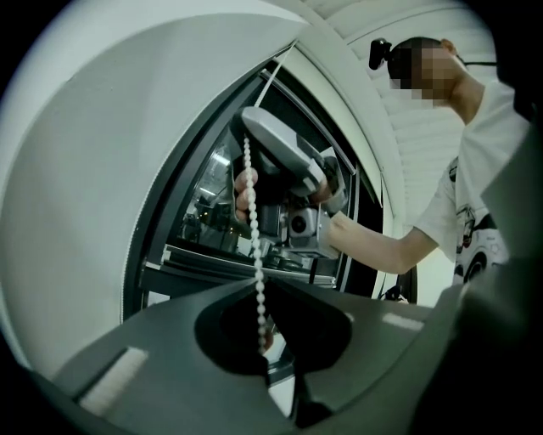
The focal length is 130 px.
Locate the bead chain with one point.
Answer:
(252,220)

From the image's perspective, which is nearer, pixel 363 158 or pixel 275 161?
pixel 275 161

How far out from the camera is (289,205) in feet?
0.53

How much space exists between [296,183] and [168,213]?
26.6cm

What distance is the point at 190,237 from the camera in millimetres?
279

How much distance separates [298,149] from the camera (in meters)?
0.10

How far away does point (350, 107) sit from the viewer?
2.570ft

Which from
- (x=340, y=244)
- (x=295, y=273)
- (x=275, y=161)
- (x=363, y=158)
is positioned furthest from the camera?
(x=363, y=158)

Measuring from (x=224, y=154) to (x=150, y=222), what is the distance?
0.810ft

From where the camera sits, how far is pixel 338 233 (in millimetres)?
195

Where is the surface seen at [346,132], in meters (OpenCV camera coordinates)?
(0.502, -0.554, 0.680)

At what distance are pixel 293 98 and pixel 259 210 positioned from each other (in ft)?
1.93

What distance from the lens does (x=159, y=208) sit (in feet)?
0.72

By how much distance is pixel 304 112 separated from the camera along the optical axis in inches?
18.62

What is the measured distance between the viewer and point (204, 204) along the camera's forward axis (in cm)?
30.0

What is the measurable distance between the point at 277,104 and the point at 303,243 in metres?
0.58

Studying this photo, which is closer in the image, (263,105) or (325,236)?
(325,236)

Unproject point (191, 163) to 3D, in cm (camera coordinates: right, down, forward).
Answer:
(-18.0, -12.1, 25.5)
